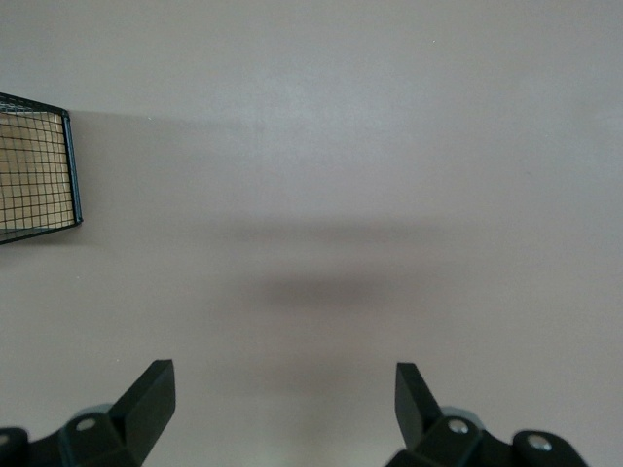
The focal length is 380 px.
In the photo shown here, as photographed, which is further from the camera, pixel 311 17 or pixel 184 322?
pixel 184 322

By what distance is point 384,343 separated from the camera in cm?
56.6

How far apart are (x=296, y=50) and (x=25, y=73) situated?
35.9 centimetres

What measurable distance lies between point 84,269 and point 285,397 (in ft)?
1.164

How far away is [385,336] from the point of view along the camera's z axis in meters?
0.564

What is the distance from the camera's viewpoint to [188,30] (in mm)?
486

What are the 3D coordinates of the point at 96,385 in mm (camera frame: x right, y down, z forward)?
(-335, 233, 576)

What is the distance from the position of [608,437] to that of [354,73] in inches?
27.04

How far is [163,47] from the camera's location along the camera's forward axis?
0.489 m

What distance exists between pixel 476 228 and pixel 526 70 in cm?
21.9

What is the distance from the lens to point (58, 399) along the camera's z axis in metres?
0.579

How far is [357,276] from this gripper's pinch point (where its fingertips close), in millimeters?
390

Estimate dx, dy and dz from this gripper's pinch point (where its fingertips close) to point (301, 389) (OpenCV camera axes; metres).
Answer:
(-0.009, 0.179, 0.415)

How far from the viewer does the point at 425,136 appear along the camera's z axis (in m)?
0.511

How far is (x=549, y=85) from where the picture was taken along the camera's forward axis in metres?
0.499

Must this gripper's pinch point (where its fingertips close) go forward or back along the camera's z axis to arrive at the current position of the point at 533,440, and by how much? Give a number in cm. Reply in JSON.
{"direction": "back", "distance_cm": 6.7}

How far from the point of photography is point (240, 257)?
540 millimetres

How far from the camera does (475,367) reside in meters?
0.574

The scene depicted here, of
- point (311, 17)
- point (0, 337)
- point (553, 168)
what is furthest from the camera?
point (0, 337)

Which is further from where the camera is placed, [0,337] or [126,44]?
[0,337]

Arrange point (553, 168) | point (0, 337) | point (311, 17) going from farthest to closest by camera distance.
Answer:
point (0, 337) → point (553, 168) → point (311, 17)

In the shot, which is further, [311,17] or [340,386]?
[340,386]

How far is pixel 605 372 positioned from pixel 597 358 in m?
0.028

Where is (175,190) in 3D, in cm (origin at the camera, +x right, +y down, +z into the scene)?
(-19.2, -6.2, 52.3)

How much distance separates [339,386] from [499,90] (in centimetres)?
48.2

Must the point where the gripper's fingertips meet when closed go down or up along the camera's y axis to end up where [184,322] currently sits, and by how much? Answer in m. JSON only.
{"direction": "down", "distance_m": 0.070}

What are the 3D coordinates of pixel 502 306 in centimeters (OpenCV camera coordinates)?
(28.0, 10.7, 55.6)
